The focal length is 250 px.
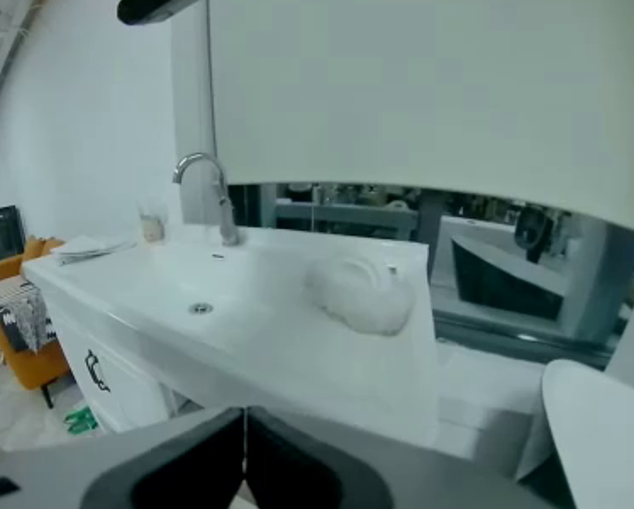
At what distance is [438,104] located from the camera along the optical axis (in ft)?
2.158

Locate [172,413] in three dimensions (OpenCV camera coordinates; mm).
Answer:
(-261, 302, 375)

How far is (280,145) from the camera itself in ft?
2.740

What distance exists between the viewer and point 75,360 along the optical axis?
54.3cm

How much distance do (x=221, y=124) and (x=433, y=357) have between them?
98.9 cm

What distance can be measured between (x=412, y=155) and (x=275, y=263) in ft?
1.606

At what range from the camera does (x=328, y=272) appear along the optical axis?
40.6 centimetres

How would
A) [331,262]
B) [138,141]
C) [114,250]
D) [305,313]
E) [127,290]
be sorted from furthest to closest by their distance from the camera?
[138,141]
[114,250]
[127,290]
[331,262]
[305,313]

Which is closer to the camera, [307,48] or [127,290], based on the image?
[127,290]

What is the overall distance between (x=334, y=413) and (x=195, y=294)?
1.916 feet

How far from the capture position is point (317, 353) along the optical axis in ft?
0.943

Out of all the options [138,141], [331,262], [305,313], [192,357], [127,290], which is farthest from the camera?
[138,141]

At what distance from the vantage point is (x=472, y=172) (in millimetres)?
677

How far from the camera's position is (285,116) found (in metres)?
0.803

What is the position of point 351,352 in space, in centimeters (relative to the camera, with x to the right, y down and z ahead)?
(4.4, 11.3, 29.3)

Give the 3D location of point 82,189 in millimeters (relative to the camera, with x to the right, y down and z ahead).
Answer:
(-1271, -410, 1034)

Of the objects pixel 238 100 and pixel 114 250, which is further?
pixel 238 100

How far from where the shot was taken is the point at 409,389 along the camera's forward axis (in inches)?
8.71

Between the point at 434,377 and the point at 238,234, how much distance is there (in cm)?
58.8

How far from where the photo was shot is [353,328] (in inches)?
13.25

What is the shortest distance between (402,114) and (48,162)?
2146mm

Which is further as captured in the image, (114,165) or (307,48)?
(114,165)

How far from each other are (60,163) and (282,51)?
60.25 inches
